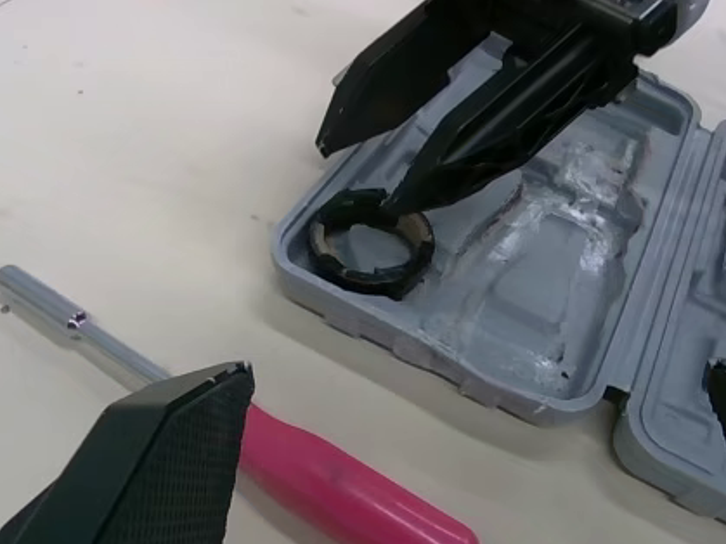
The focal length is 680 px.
Ranking pixel (434, 11) and pixel (250, 186) by depth, the farther comes out as pixel (250, 186).
From the look of it, pixel (638, 408) is 20.4 cm from the camera.
In this image, the depth of pixel (453, 61) is roughly 22.9 cm.
The distance from the camera to pixel (605, 321) comes out to 23.2 cm.
Along the camera's viewing axis, pixel (262, 291) is 24.3 cm out.
The depth of pixel (14, 187) is 26.5 cm.
